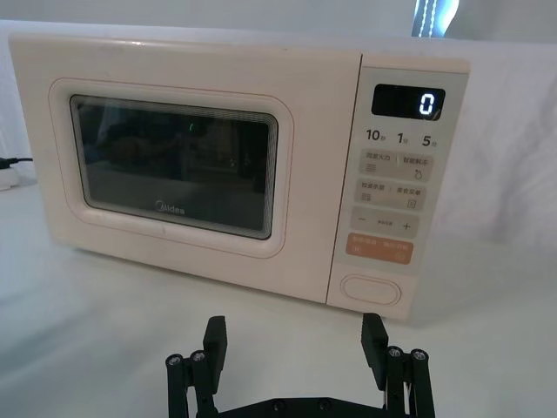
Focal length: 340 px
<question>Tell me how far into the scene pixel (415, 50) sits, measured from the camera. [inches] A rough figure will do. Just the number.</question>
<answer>21</answer>
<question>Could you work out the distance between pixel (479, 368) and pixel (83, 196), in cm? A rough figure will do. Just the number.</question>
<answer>44</answer>
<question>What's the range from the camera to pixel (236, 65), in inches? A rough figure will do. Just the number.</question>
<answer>11</answer>
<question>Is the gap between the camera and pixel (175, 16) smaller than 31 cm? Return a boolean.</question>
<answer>false</answer>
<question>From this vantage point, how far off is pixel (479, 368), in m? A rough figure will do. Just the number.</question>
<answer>0.31</answer>
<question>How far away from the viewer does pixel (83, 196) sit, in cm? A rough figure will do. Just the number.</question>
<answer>39</answer>
